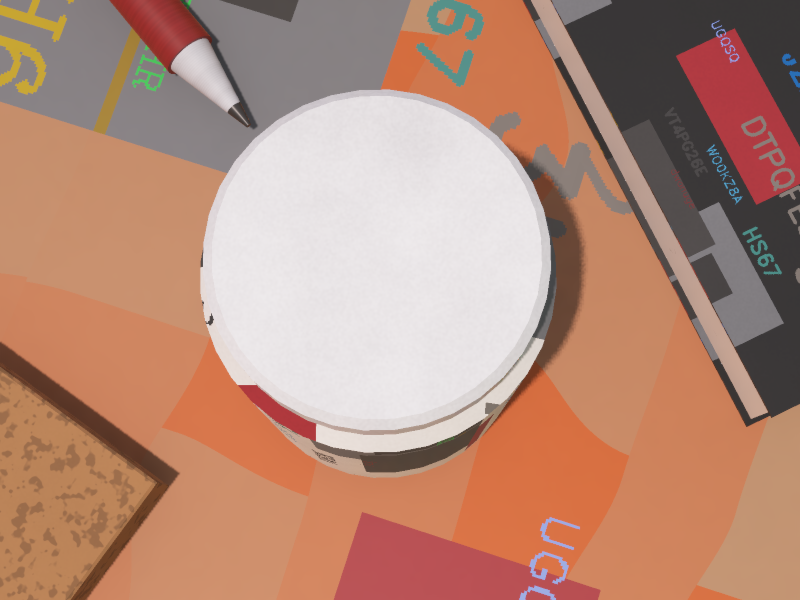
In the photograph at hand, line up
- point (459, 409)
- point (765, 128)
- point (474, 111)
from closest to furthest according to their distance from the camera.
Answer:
1. point (459, 409)
2. point (765, 128)
3. point (474, 111)

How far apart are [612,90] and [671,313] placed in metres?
0.066

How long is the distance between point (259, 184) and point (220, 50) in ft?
0.480

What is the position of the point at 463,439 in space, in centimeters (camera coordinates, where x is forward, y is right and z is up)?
(33.1, 1.5, -3.2)

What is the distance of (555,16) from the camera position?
406mm

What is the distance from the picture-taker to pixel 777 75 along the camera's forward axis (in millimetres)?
391

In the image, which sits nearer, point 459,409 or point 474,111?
point 459,409

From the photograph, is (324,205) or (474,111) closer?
(324,205)

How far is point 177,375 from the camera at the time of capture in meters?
0.406

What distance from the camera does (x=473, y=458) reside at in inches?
15.81

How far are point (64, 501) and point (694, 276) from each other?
179 mm

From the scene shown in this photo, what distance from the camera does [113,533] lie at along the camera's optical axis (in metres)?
0.377

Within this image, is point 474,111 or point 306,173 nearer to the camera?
point 306,173

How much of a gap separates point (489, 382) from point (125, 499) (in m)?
0.137

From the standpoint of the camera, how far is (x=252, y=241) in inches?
11.23

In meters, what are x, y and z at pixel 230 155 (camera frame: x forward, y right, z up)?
(0.417, -0.049, 0.042)

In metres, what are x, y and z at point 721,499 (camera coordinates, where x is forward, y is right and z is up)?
(0.399, 0.089, -0.055)

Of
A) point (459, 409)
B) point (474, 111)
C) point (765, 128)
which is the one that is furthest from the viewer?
point (474, 111)

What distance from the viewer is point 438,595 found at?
39.5cm

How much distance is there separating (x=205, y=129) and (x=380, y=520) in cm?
12.3

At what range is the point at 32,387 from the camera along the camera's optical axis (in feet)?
1.300

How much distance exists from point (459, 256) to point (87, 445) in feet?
0.468

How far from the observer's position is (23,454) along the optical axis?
1.248 ft
